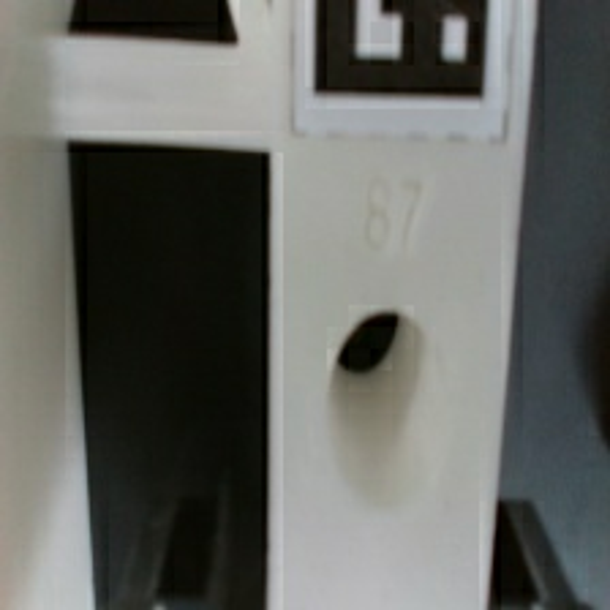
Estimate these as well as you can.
Operator: distance from camera to pixel (x=540, y=31)? Reply in plain English.
Robot: By my estimate, pixel (x=540, y=31) is 7.9cm from the camera.
Operator: I'd like the distance from the camera to pixel (x=178, y=322). Reply in plain English.
Robot: The camera is separated from pixel (x=178, y=322) by 8.6cm.
Operator: Is the separation between pixel (x=47, y=483) and the camera under 10cm?
Robot: yes
